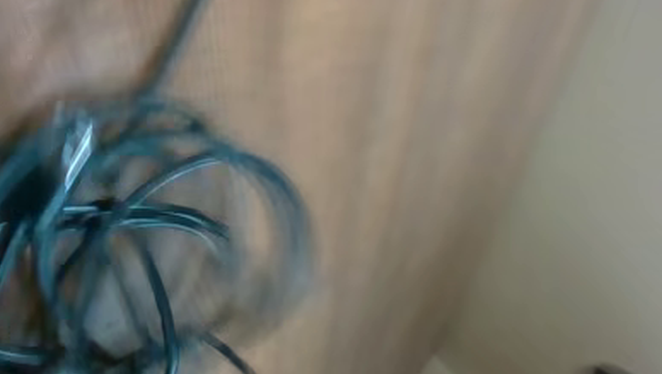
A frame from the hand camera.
- Which is closer to the camera if you compare the spot at column 609, row 289 and the spot at column 580, row 99? Reply in plain English.
- Comparing the spot at column 609, row 289 with the spot at column 580, row 99, the nearer to the camera is the spot at column 580, row 99.
- Estimate depth: the spot at column 70, row 60. Answer in mm. No need to be exact. Reply in plain English.
- From the viewpoint of this photo, the spot at column 70, row 60 is 140mm away.
- What's the distance from my viewpoint to the spot at column 319, row 226? Answer in mm. No need to be exact. Reply in plain English.
- The spot at column 319, row 226 appears at a camera distance of 303mm.
- Need depth of the spot at column 17, row 84 from the camera. Answer in mm. No need to be exact. Reply in plain English.
- In camera coordinates, the spot at column 17, row 84 has a depth of 134mm.
- what is distance of the spot at column 492, row 289 to the camera
Answer in mm. No need to be exact. Reply in plain English.
- The camera depth at the spot at column 492, row 289 is 734mm.
- What's the camera depth reading for the spot at column 632, row 333? Answer in mm. No need to be exact. Reply in plain English.
- The spot at column 632, row 333 is at a depth of 602mm.
- Roughly how far is the spot at column 492, row 289 from the spot at column 632, row 333 in the actual scene? Answer in mm. No need to be exact. Reply in plain English.
- From the spot at column 492, row 289 to the spot at column 632, row 333 it is 179mm.
- Please give distance of the spot at column 319, row 226 from the spot at column 70, row 60. Answer in mm. No need to be exact. Reply in plain English.
- The real-world distance between the spot at column 319, row 226 and the spot at column 70, row 60 is approximately 181mm.
